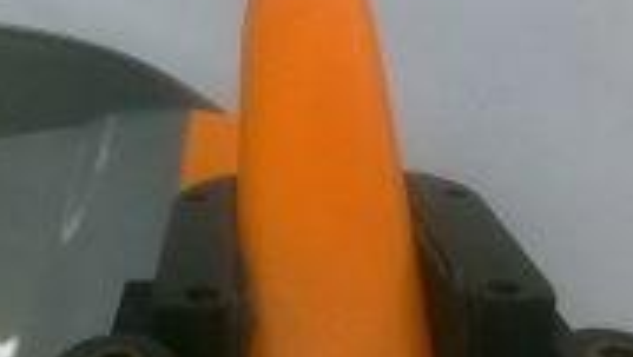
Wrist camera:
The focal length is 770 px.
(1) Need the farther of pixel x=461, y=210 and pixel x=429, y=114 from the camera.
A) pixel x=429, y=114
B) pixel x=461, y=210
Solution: A
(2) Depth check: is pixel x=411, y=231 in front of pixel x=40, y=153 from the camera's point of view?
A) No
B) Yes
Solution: B
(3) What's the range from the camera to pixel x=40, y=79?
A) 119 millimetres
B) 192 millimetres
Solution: B
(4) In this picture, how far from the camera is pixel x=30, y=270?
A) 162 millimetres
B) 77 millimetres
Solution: A
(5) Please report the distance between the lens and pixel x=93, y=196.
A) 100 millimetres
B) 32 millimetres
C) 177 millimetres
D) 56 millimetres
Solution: C
